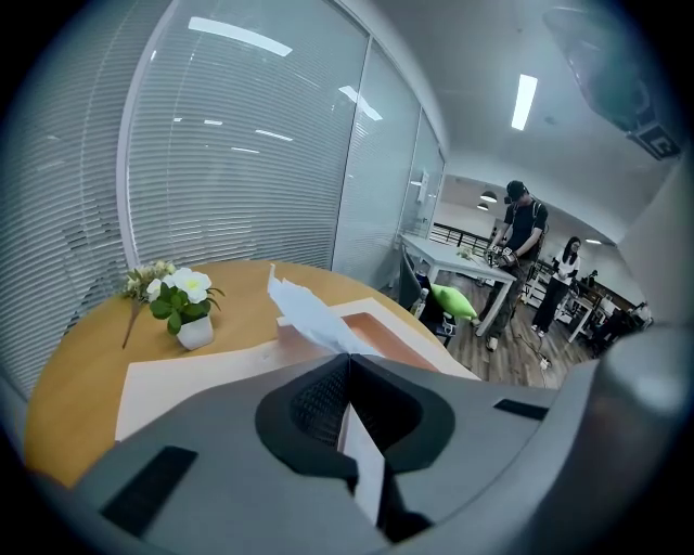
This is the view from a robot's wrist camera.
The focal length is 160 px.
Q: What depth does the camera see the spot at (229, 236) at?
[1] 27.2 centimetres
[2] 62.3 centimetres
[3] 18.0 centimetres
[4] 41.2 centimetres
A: 2
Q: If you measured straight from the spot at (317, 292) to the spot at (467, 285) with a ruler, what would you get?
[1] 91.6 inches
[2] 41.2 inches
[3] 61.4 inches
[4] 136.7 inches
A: 4
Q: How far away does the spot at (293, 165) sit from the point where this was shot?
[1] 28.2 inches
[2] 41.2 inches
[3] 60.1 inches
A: 1
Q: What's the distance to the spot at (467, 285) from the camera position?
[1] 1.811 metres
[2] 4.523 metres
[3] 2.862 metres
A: 3
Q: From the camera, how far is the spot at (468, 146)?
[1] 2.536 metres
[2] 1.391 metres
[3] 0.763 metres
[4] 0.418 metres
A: 1
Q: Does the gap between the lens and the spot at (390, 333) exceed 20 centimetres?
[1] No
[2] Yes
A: 2
